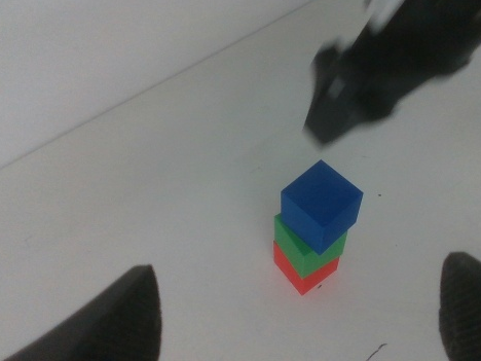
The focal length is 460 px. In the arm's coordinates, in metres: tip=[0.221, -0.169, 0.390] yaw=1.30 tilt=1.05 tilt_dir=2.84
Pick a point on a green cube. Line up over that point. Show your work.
Green cube: at (305, 261)
Going straight down, the gripper lands: below the picture
Gap right in the picture: about 0.019 m
Gap up in the picture: about 0.154 m
Picture right, in the arm's axes = (cos(yaw), sin(yaw)) = (cos(1.30), sin(1.30)) = (0.267, 0.964)
Picture up, in the arm's axes = (-sin(yaw), cos(yaw)) = (-0.964, 0.267)
Move = gap right * picture right + gap up * picture up = 0.019 * (0.267, 0.964) + 0.154 * (-0.964, 0.267) = (-0.143, 0.059) m
Goal = tip + move = (0.221, -0.169) + (-0.143, 0.059) = (0.078, -0.110) m
Length of the move = sqrt((-0.143)^2 + 0.059^2) = 0.155 m
Lined up already (within 0.02 m)? 0.155 >= 0.02, so no
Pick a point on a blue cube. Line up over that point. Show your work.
Blue cube: at (320, 197)
Going straight down, the gripper lands: below the picture
Gap right in the picture: about 0.027 m
Gap up in the picture: about 0.175 m
Picture right, in the arm's axes = (cos(yaw), sin(yaw)) = (cos(1.30), sin(1.30)) = (0.267, 0.964)
Picture up, in the arm's axes = (-sin(yaw), cos(yaw)) = (-0.964, 0.267)
Move = gap right * picture right + gap up * picture up = 0.027 * (0.267, 0.964) + 0.175 * (-0.964, 0.267) = (-0.161, 0.073) m
Goal = tip + move = (0.221, -0.169) + (-0.161, 0.073) = (0.060, -0.096) m
Length of the move = sqrt((-0.161)^2 + 0.073^2) = 0.177 m
Lined up already (within 0.02 m)? 0.177 >= 0.02, so no
